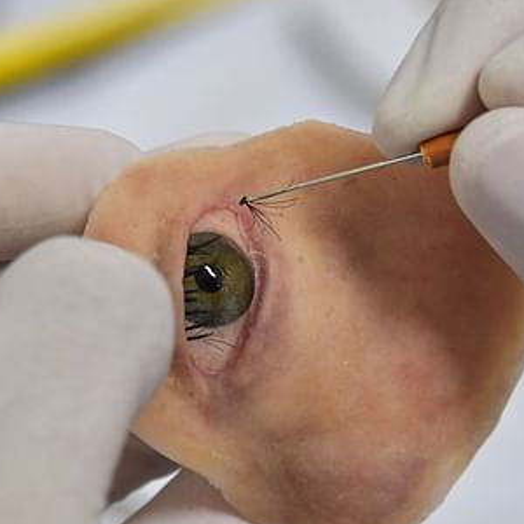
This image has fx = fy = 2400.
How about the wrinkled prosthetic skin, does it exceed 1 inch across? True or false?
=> True
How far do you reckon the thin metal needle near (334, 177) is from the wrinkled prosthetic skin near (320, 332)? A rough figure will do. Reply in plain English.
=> The distance is about 1 inch.
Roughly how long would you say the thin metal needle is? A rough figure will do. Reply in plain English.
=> Estimated 1 inch.
